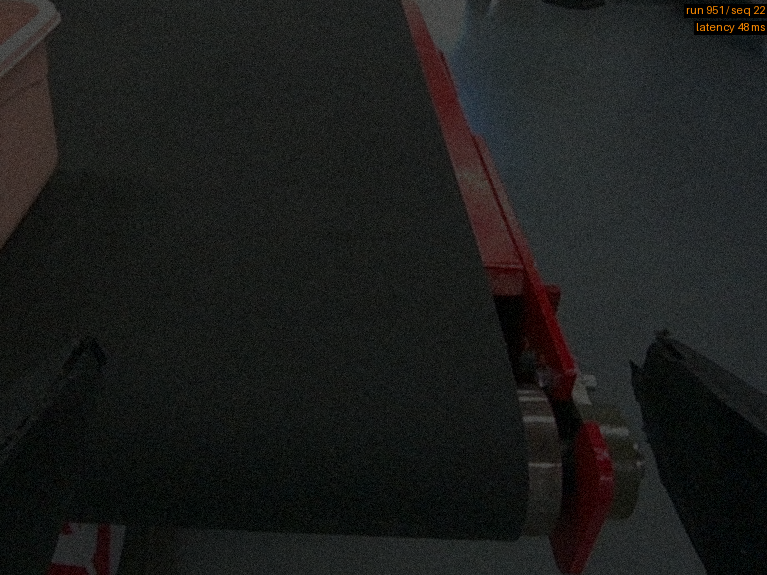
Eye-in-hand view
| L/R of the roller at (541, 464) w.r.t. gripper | right |
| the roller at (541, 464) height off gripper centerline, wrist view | down: 0.245 meters |
